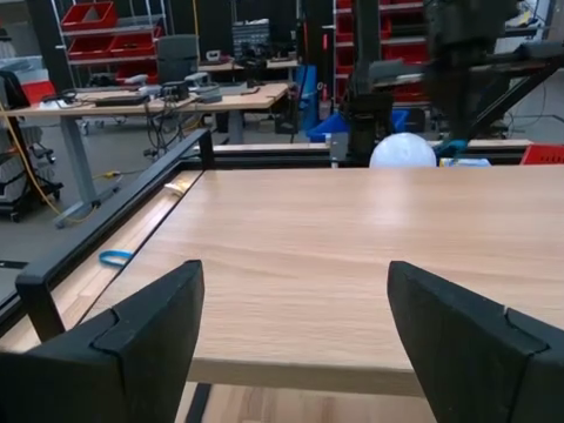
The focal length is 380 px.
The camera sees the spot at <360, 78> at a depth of 0.65 m.
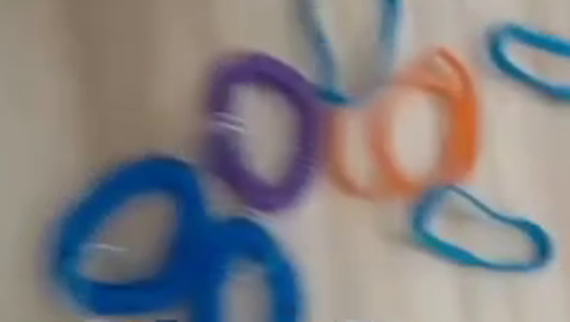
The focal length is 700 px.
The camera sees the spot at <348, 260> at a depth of 0.26 m.
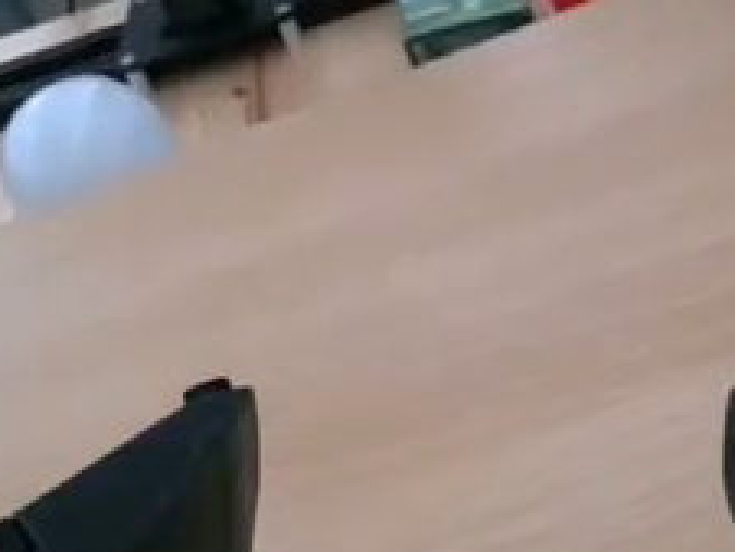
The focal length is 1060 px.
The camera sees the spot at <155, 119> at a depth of 0.36 m.
